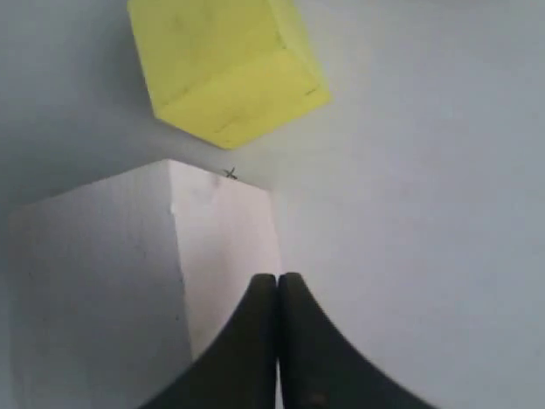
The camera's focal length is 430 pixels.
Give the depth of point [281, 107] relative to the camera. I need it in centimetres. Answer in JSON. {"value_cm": 19.4}
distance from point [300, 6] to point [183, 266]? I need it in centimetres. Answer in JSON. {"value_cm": 15.2}
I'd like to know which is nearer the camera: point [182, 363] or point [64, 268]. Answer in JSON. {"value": "point [182, 363]"}
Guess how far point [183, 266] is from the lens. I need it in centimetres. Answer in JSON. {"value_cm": 13.5}
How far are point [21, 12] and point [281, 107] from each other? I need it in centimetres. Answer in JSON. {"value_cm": 23.7}
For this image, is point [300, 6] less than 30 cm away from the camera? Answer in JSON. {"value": true}
